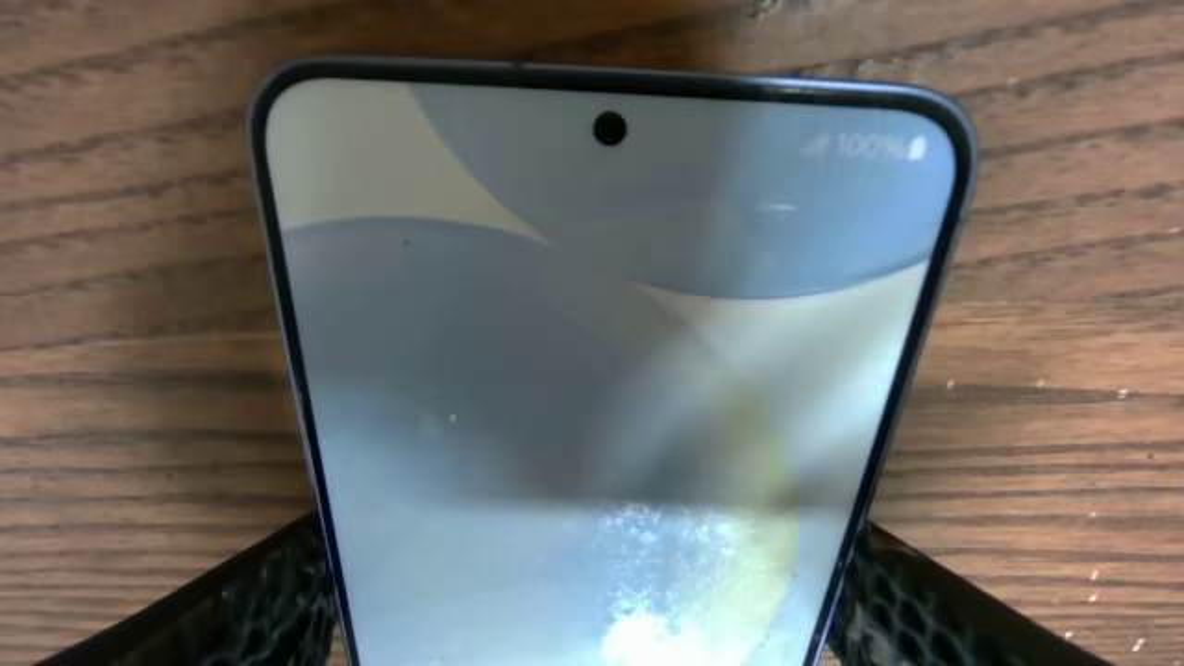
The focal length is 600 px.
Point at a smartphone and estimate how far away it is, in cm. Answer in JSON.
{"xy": [611, 259], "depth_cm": 6.3}
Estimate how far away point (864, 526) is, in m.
0.08
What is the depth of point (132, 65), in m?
0.07
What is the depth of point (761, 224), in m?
0.06
